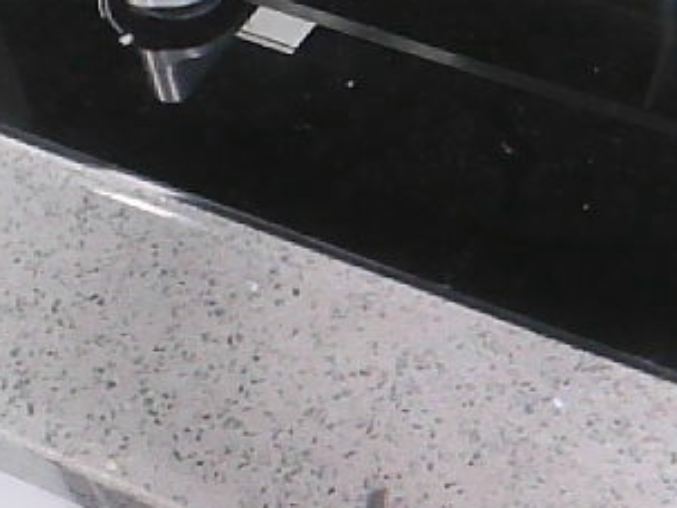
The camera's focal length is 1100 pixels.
Which of the two, the surface at (637, 66) or the surface at (208, 383), is further from the camera?

the surface at (637, 66)

Say the depth of the surface at (235, 388). Give it in cm.

approx. 29.7 centimetres

In terms of distance from the camera, by what margin does the surface at (1, 39) exceed the surface at (539, 446)? Give it in cm.

approx. 7.2 centimetres

Could you estimate how far the surface at (427, 126) is from the camera? Give it in cm.

approx. 33.7 centimetres

Is it more than 50 centimetres from the camera to the surface at (461, 491)? (yes/no)

no

